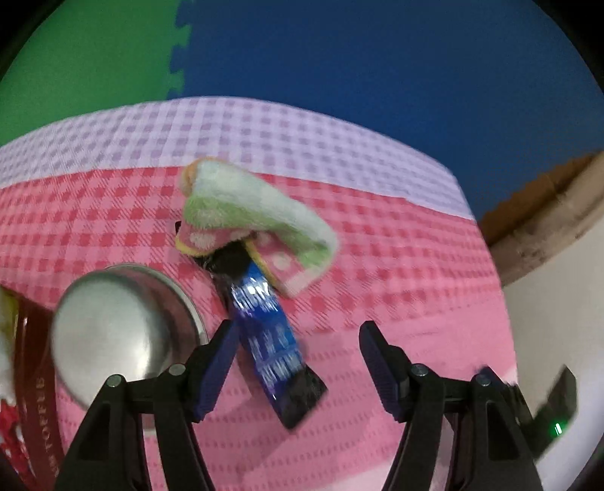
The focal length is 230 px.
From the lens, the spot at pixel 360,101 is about 296 mm away.
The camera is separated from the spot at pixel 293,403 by 122 mm.
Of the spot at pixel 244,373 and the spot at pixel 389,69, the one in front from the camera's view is the spot at pixel 244,373.
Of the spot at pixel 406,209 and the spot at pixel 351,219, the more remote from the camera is the spot at pixel 406,209.
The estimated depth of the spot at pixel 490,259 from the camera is 331 mm.
